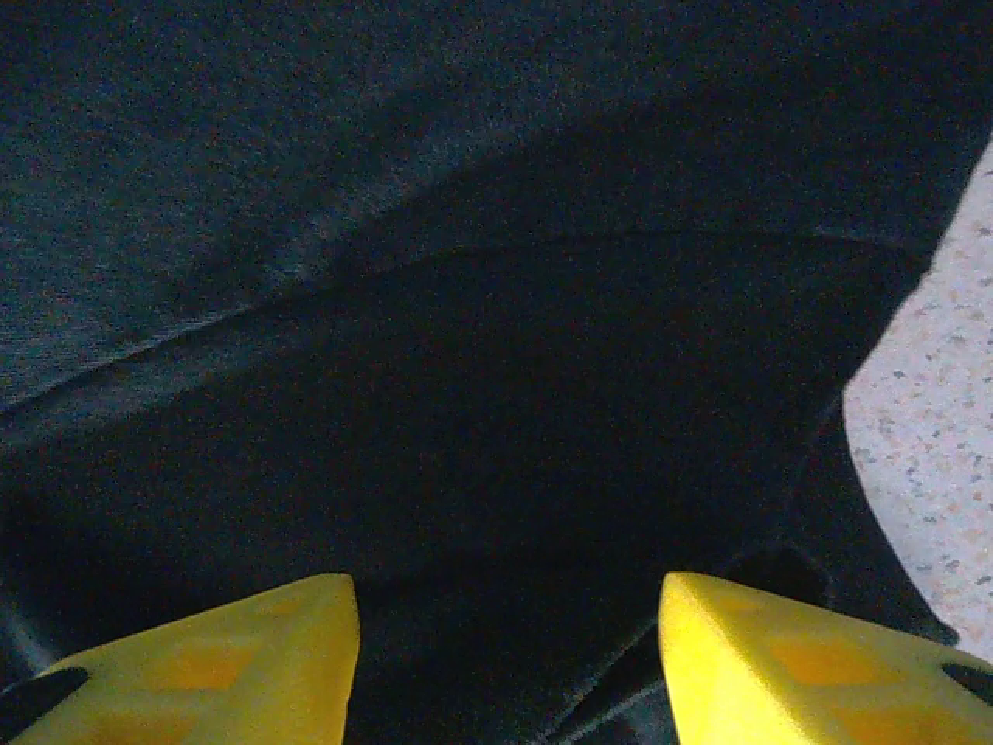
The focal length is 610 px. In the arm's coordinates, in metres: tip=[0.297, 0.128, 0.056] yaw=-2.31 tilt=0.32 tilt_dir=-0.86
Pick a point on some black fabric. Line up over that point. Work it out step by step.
Black fabric: at (481, 309)
Spot straight below the gripper: (500, 527)
Offset right in the image ~ -0.003 m
Offset up in the image ~ 0.043 m
Image right, in the arm's axes = (cos(yaw), sin(yaw)) = (cos(-2.31), sin(-2.31)) = (-0.674, -0.739)
Image up, in the arm's axes = (-sin(yaw), cos(yaw)) = (0.739, -0.674)
Move = offset right * image right + offset up * image up = -0.003 * (-0.674, -0.739) + 0.043 * (0.739, -0.674) = (0.034, -0.027) m
Goal = tip + move = (0.297, 0.128) + (0.034, -0.027) = (0.331, 0.101) m
Length of the move = sqrt(0.034**2 + (-0.027)**2) = 0.043 m
Lined up before moving (within 0.02 m)? 0.043 >= 0.02, so no
